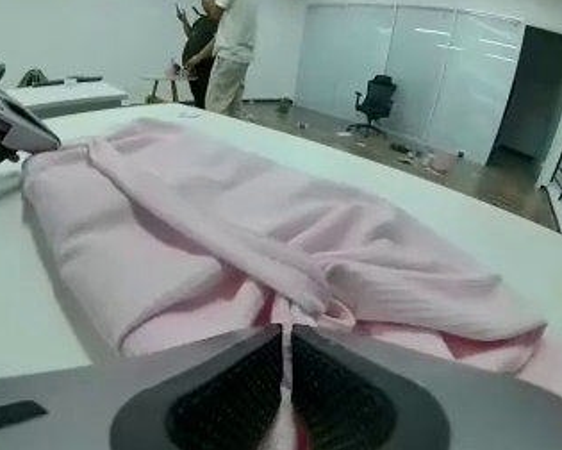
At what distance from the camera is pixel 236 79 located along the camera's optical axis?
2.034m

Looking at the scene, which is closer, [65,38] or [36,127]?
[36,127]

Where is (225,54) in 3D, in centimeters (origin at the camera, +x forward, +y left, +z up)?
(187.5, 44.6, 135.4)

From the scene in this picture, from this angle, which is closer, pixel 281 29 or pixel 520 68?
pixel 520 68

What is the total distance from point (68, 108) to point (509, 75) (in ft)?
17.506

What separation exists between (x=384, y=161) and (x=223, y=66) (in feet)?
6.998

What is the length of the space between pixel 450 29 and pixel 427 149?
215.4 cm

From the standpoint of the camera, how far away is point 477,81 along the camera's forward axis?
347.9 cm

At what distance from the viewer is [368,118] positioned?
171.83 inches

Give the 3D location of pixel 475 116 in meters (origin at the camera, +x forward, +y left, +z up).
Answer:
(3.698, -3.265, 1.739)

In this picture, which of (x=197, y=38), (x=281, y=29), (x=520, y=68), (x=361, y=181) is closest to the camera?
(x=361, y=181)

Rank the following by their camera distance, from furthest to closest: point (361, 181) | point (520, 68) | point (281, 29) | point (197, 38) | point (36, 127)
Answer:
1. point (281, 29)
2. point (520, 68)
3. point (197, 38)
4. point (361, 181)
5. point (36, 127)

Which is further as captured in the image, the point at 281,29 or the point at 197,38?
the point at 281,29

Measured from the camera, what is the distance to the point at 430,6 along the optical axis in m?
3.451

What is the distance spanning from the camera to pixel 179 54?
395.9 cm

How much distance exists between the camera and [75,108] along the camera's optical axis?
84.4cm

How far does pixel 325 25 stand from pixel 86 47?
4.717 meters

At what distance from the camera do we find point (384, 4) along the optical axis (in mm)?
3963

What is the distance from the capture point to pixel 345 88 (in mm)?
5155

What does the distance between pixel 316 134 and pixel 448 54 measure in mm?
2830

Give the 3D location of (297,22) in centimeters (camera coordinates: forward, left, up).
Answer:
(517.5, -37.4, 462.9)

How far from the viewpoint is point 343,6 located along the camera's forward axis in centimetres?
449.5

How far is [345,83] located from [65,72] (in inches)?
201.73
